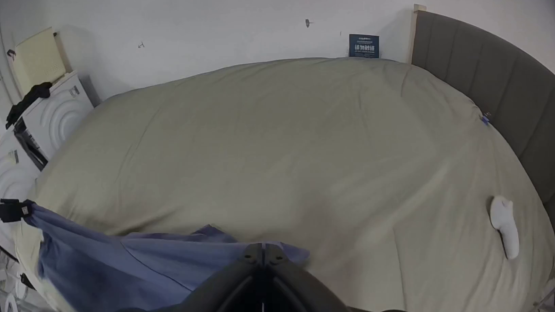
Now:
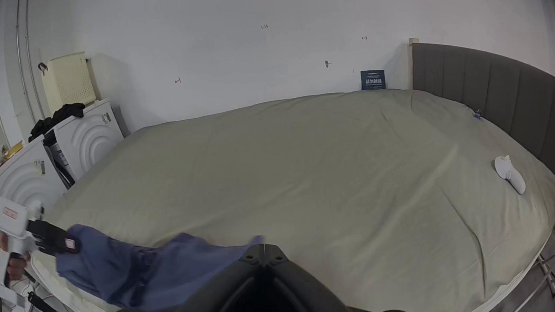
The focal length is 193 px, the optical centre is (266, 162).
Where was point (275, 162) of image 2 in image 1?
[195, 163]
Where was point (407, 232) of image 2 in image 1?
hidden
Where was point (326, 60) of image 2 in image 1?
[307, 19]
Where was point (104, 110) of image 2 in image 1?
[72, 84]
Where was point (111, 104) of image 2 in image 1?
[80, 76]
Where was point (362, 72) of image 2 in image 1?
[351, 36]
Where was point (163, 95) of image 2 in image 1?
[128, 61]
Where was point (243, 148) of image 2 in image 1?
[176, 136]
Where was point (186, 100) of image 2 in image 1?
[150, 65]
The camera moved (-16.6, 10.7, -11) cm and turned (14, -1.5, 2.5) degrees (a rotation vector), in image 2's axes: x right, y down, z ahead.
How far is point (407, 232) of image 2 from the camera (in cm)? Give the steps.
Match in image 1: hidden, so can't triangulate
Depth by eye ≈ 25.2 cm
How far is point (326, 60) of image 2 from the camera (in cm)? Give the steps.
Match in image 1: (307, 19)
Lens distortion: too large to triangulate
Depth by eye ≈ 104.5 cm
